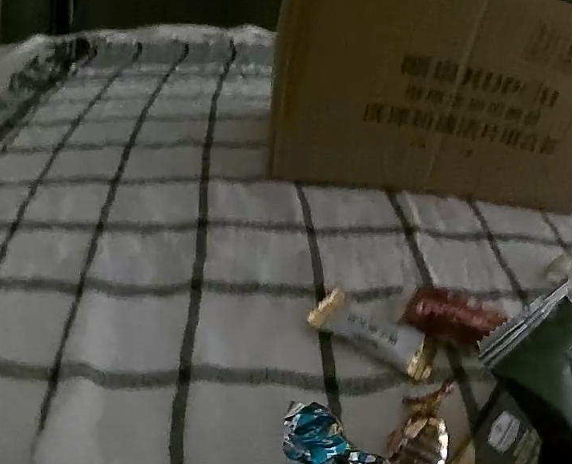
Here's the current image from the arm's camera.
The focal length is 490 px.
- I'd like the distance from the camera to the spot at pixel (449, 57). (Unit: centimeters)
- The camera is 26.1 cm from the spot at pixel (449, 57).
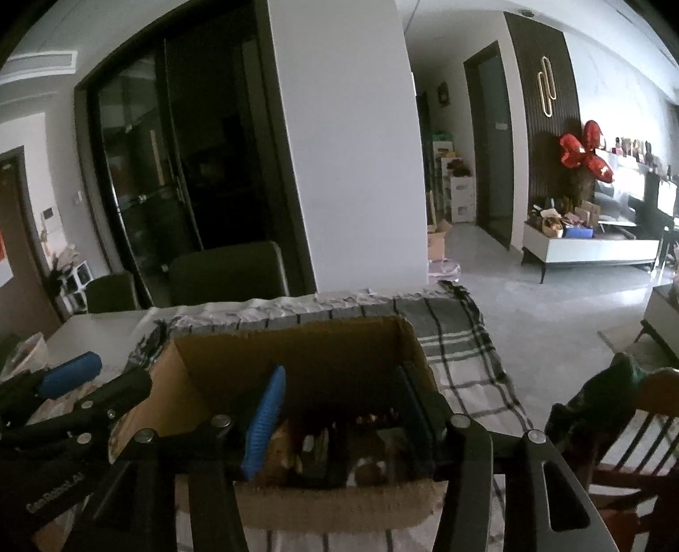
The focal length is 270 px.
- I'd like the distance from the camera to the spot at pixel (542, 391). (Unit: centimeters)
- The camera is 94.3 cm from the spot at pixel (542, 391).
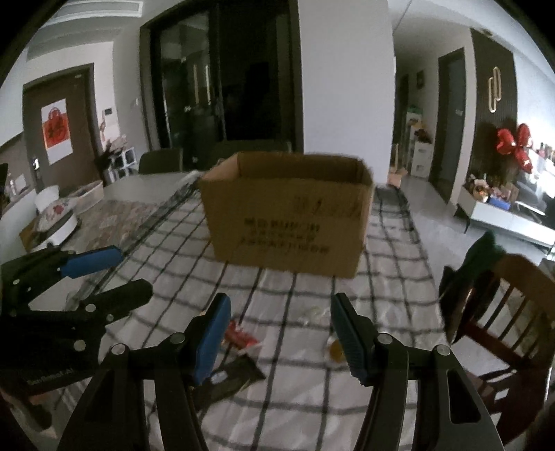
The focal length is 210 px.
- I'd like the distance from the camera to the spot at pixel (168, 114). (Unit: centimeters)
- The camera is 158.3 cm from the spot at pixel (168, 114).
